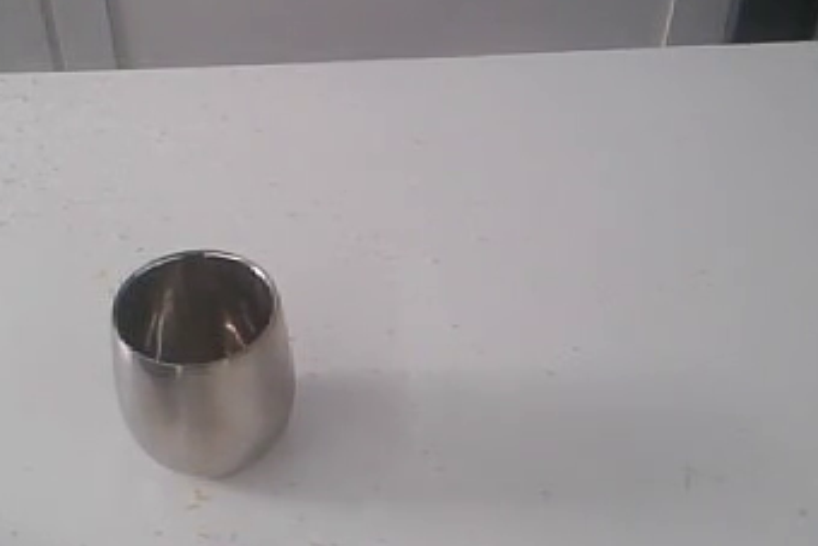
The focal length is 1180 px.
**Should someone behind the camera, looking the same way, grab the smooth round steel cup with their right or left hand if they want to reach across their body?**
right

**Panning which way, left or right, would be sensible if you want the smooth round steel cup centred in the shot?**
left

